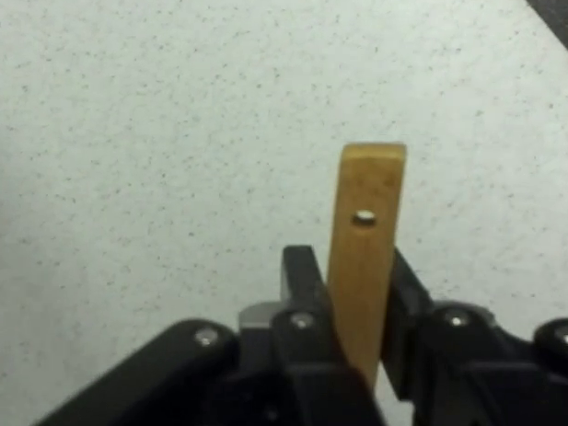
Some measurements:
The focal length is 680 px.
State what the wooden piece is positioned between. The black gripper fingers
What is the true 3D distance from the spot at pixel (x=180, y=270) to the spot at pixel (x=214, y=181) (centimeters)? about 4.7 centimetres
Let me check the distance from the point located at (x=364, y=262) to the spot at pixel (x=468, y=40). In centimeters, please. about 20.4 centimetres
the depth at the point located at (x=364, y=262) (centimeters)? about 14.2 centimetres
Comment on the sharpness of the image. The image is somewhat soft and blurry.
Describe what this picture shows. A black robotic gripper holds a flat wooden piece with a hole near its end above a pale speckled surface.
